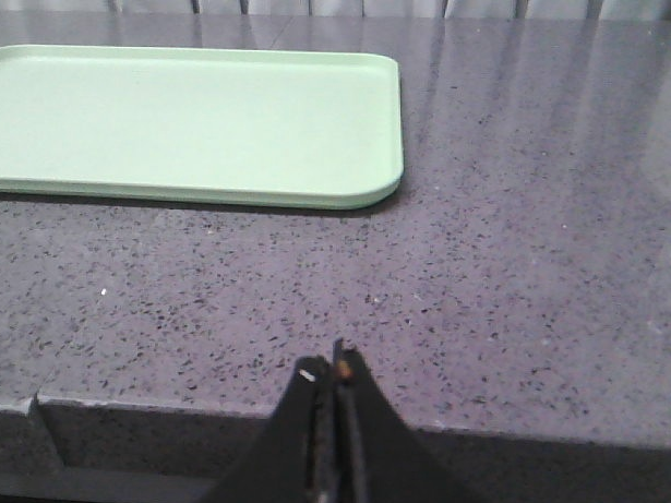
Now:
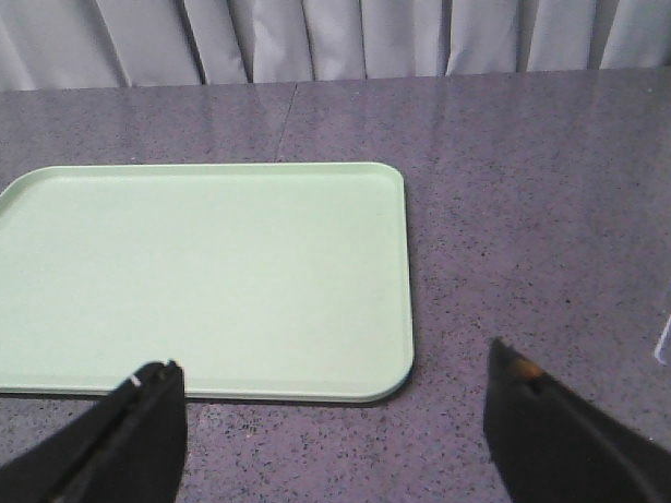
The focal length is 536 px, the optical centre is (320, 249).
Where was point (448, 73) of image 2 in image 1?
[447, 16]
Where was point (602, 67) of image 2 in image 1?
[602, 18]
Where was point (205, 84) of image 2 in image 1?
[198, 13]
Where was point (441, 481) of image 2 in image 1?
[428, 270]
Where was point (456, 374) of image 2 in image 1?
[448, 198]
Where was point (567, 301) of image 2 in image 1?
[571, 154]
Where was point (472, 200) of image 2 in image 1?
[470, 89]
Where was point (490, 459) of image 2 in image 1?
[485, 257]
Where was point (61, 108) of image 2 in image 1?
[46, 21]
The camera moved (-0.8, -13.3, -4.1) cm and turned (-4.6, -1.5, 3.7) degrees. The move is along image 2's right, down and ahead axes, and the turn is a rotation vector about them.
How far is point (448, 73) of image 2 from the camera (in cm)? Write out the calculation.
Match in image 1: (447, 16)
Lens distortion: small
With the camera's turn undone = (447, 16) rotated by (4.6, 1.5, -3.7) degrees = (450, -48)
Disparity in y = -48 - 73 = -121 px
Pixels from centre = -48 - 249 = -297 px
Depth = (focal length × move down - pixels from centre × move ahead) / disparity = (536 × (-13.3) - (-297) × (-4.1)) / (-121) = (-7128.8 - 1217.7) / (-121) = -8346.5 / (-121) = 69.0 cm
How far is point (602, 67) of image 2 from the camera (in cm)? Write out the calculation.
Match in image 1: (602, 18)
Lens distortion: small
With the camera's turn undone = (602, 18) rotated by (4.6, 1.5, -3.7) degrees = (614, -58)
Disparity in y = -58 - 67 = -125 px
Pixels from centre = -58 - 249 = -307 px
Depth = (focal length × move down - pixels from centre × move ahead) / disparity = (536 × (-13.3) - (-307) × (-4.1)) / (-125) = (-7128.8 - 1258.7) / (-125) = -8387.5 / (-125) = 67.1 cm
